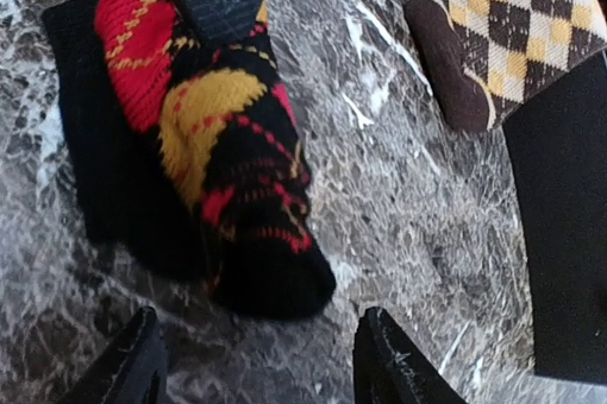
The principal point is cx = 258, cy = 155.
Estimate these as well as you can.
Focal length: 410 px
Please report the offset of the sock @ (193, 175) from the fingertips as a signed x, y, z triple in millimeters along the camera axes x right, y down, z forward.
(-15, -47, -5)
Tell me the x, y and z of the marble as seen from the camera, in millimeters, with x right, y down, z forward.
(-67, 40, 89)
